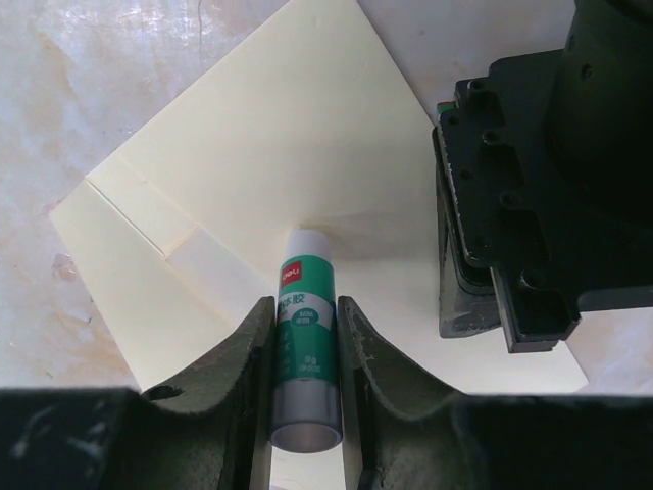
**Question:** Can you tell me whether point x=43, y=124 or point x=635, y=314 is closer to the camera?
**Answer:** Point x=43, y=124.

**Question:** I'm trying to figure out if point x=507, y=250 or point x=341, y=156 is closer to the camera. Which?
**Answer:** Point x=507, y=250.

**Question:** If I'm looking through this camera, how far away is point x=558, y=330?
**Answer:** 0.088 metres.

**Question:** How far is it from point x=341, y=156 over to point x=534, y=205?
**Answer:** 0.079 metres.

**Question:** Estimate how far from the lens point x=578, y=267 is.
**Answer:** 0.089 metres.

